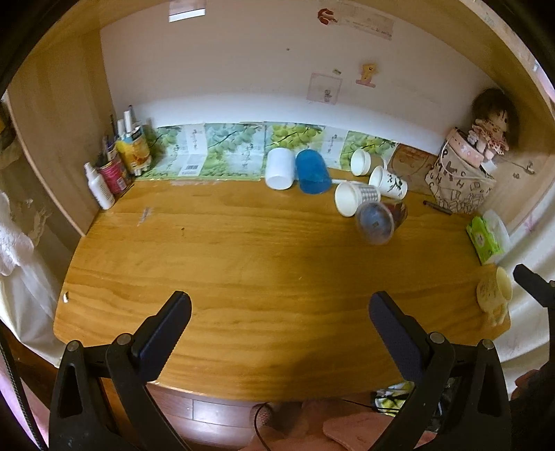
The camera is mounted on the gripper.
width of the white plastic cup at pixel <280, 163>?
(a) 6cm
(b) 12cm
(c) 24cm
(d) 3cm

a

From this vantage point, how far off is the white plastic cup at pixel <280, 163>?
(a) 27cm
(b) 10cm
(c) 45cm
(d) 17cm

c

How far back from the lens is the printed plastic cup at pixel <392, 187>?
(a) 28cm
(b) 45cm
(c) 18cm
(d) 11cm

b

